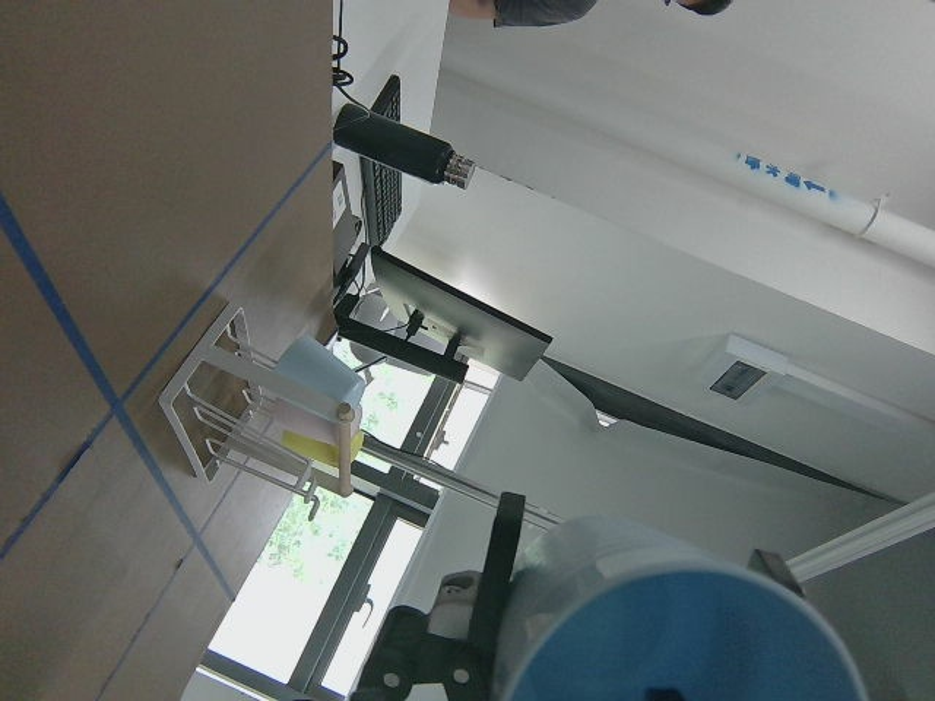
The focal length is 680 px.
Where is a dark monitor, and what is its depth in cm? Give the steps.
Location: (475, 329)
Edges: (377, 283), (533, 364)
Apparent size = sqrt((533 - 377)**2 + (364 - 283)**2) = 176 px
Physical size ~ 31.5 cm
Depth = focal length * physical size / apparent size = 680 * 31.5 / 176 = 121.7 cm
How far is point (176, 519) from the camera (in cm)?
82.7
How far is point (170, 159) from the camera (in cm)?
51.8
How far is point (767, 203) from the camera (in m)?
2.507
